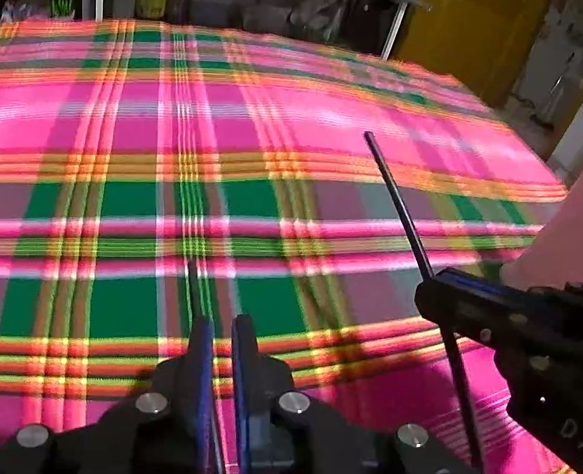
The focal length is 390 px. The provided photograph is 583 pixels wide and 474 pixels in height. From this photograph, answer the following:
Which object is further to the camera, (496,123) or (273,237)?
(496,123)

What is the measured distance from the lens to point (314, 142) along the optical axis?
1.003 ft

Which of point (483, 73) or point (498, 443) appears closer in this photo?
point (498, 443)

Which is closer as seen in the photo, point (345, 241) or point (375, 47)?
point (345, 241)

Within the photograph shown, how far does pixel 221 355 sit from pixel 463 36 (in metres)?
1.74

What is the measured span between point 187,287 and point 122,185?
0.279ft

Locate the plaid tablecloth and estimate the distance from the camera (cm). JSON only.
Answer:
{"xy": [37, 147], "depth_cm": 22.4}

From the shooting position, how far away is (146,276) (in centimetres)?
19.0

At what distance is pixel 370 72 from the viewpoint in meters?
0.49

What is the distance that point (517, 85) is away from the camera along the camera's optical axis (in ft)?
9.50

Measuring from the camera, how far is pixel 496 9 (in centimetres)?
134.4

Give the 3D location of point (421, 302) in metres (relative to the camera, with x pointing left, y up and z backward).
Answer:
(-0.056, -0.028, -0.156)

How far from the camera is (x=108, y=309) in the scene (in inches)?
6.73

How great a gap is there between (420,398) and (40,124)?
319 millimetres

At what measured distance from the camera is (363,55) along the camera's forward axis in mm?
528

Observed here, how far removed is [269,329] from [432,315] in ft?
0.27

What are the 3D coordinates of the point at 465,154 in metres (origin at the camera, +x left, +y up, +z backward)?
(-0.201, 0.090, -0.399)

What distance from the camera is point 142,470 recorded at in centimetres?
6.3
